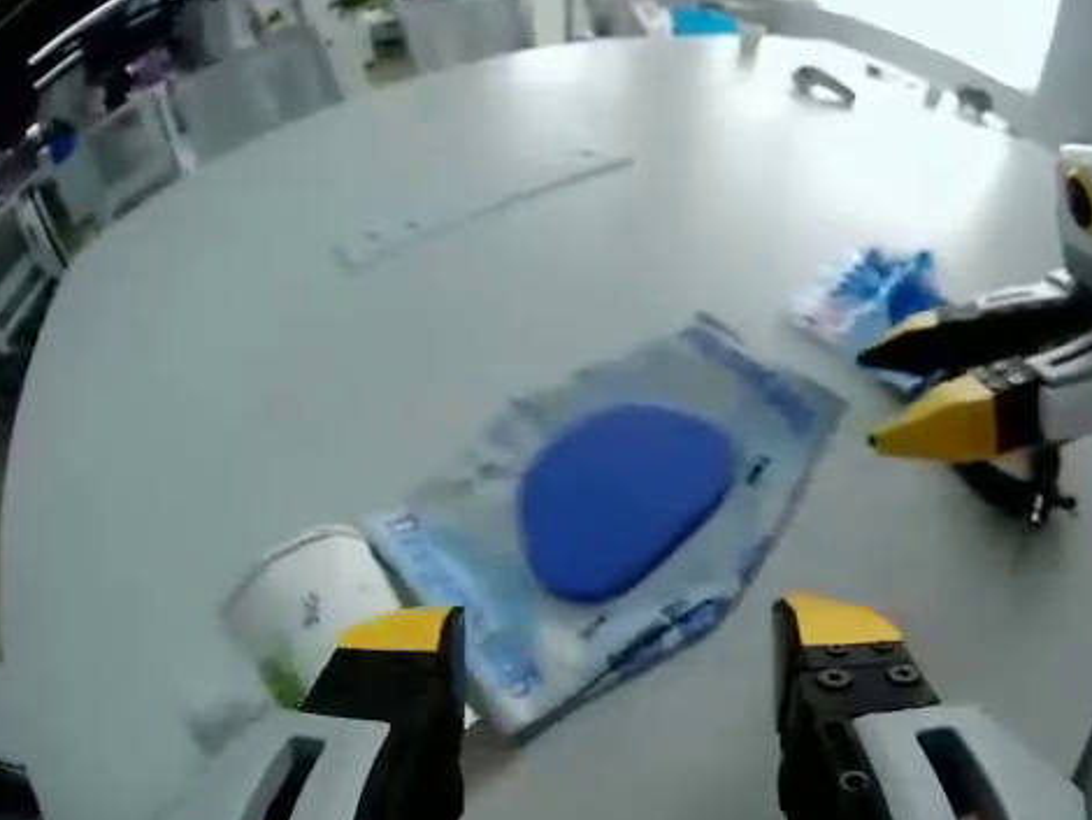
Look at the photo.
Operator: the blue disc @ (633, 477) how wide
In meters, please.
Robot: 0.073
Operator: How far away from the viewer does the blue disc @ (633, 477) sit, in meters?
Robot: 0.219
